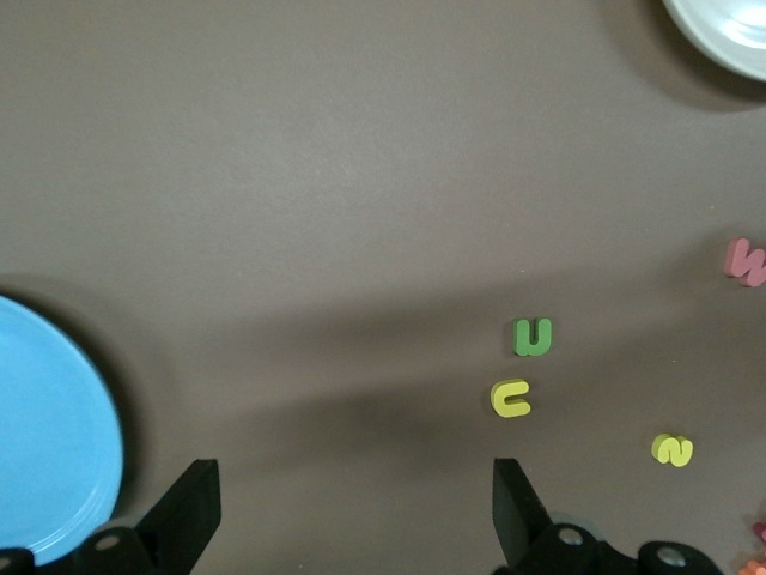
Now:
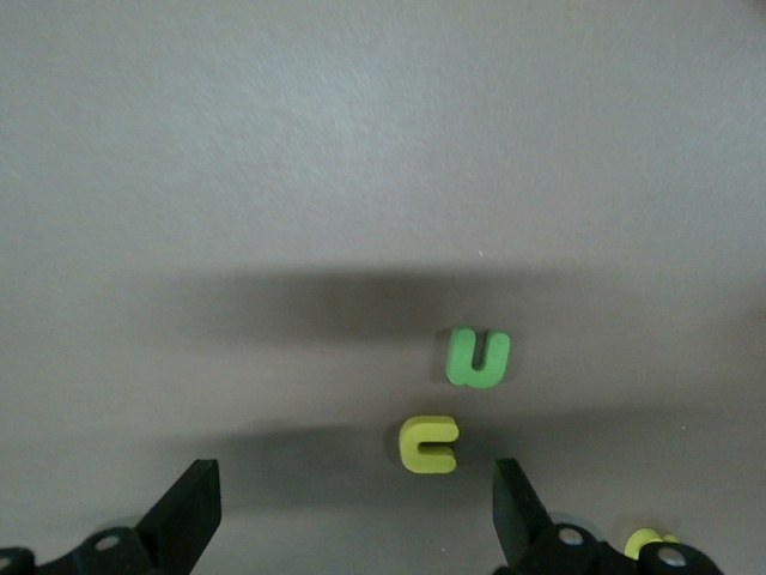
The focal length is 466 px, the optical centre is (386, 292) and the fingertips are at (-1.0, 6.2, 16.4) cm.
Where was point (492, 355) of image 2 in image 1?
[541, 333]
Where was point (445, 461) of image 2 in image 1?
[523, 407]
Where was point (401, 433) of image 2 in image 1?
[492, 394]
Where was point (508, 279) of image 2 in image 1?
[543, 283]
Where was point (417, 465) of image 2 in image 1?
[505, 412]
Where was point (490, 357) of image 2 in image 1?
[540, 335]
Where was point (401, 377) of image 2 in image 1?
[485, 358]
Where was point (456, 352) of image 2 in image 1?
[518, 336]
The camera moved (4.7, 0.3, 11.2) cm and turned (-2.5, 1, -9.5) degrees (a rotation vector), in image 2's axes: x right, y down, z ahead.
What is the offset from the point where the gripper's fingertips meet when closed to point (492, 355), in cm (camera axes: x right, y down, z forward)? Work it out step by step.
Match in image 1: (541, 333)
Lens distortion: small
Without the rotation = (541, 333) rotated by (2.5, -1, 9.5) degrees = (524, 337)
Disparity in x = 524 - 492 = 32 px
Pixels from centre = 524 - 386 = 138 px
Depth = (focal length * move right - pixels from centre * move ahead) / disparity = (466 * 4.7 - 138 * 11.2) / 32 = (2190.2 - 1545.6) / 32 = 644.6 / 32 = 20.1 cm
Right of the camera = (x - centre x) * depth / focal length = (492 - 386) * 20.1 / 466 = 4.6 cm
Down from the camera = (y - centre y) * depth / focal length = (355 - 292) * 20.1 / 466 = 2.7 cm
Offset = (right, down, depth) - fingertips = (4.6, 2.7, 20.1) - (-1.0, 6.2, 16.4) = (5.6, -3.5, 3.7) cm
Would the fingertips close on that exact spot? no
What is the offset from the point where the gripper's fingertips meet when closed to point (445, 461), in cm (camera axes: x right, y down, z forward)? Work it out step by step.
Match in image 1: (523, 407)
Lens distortion: small
Without the rotation = (523, 407) rotated by (2.5, -1, 9.5) degrees = (494, 405)
Disparity in y = 405 - 461 = -56 px
Pixels from centre = 405 - 292 = 113 px
Depth = (focal length * move down - pixels from centre * move ahead) / disparity = (466 * 0.3 - 113 * 11.2) / (-56) = (139.8 - 1265.6) / (-56) = -1125.8 / (-56) = 20.1 cm
Right of the camera = (x - centre x) * depth / focal length = (445 - 386) * 20.1 / 466 = 2.5 cm
Down from the camera = (y - centre y) * depth / focal length = (461 - 292) * 20.1 / 466 = 7.3 cm
Offset = (right, down, depth) - fingertips = (2.5, 7.3, 20.1) - (-1.0, 6.2, 16.4) = (3.5, 1.1, 3.7) cm
Would the fingertips close on that exact spot? no
